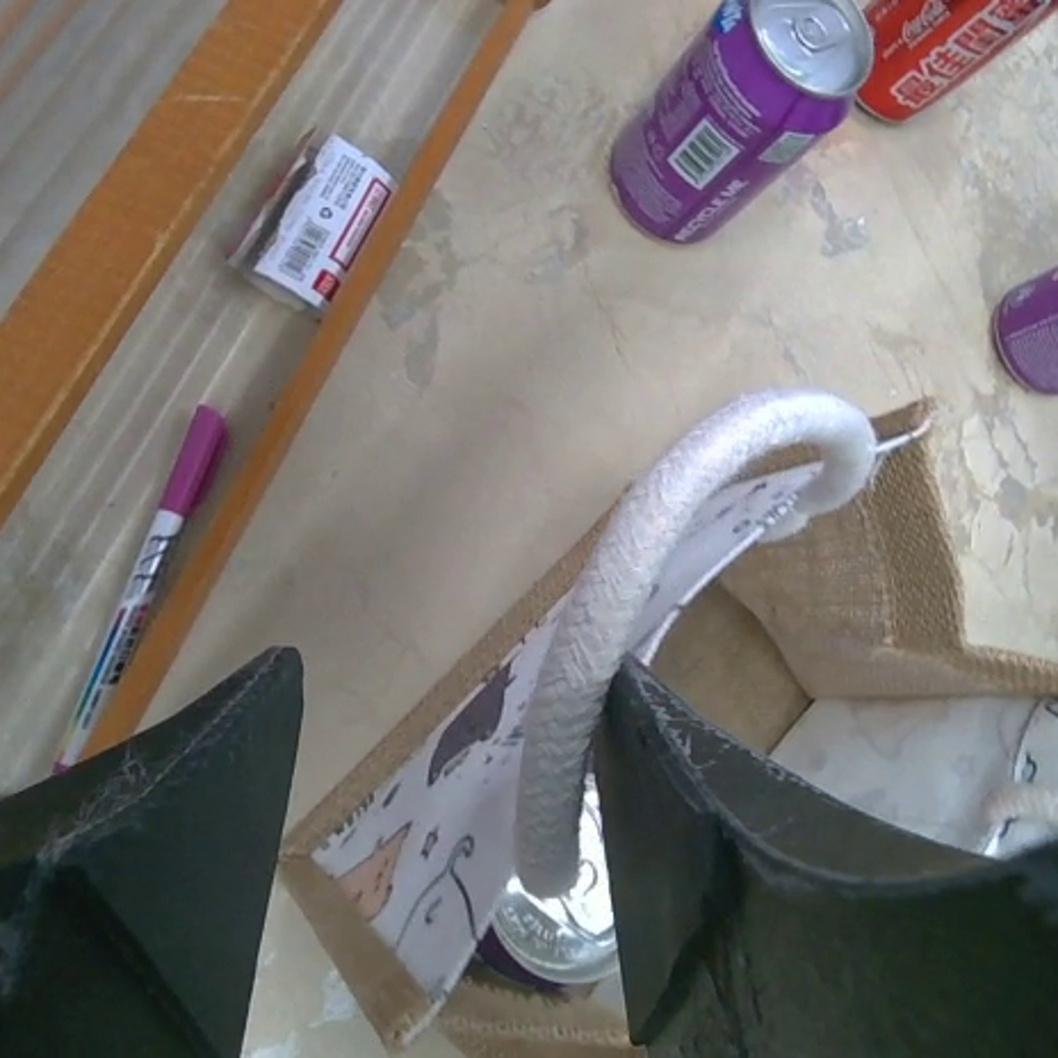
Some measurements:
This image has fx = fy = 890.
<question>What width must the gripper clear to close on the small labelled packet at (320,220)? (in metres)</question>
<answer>~0.039 m</answer>
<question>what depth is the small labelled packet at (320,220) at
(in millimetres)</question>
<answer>~350 mm</answer>
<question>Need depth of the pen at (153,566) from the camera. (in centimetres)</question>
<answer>~31.5 cm</answer>
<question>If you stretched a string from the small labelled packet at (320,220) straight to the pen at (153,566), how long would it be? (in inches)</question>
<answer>~5.9 in</answer>
